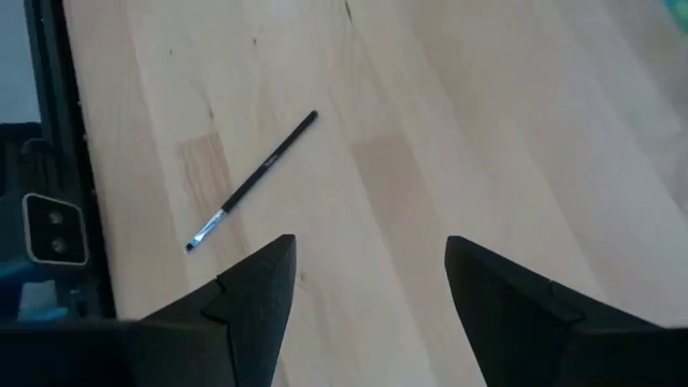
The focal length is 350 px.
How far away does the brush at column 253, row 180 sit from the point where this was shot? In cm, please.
The camera is 26.2 centimetres from the brush at column 253, row 180.
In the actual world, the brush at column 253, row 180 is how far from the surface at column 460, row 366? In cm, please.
Somewhere around 19.7 centimetres.
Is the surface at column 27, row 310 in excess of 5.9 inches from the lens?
Yes.
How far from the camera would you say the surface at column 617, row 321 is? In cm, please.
Roughly 6.0 centimetres from the viewpoint.
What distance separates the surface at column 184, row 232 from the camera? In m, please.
That's 0.251 metres.
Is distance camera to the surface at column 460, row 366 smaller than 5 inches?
No.
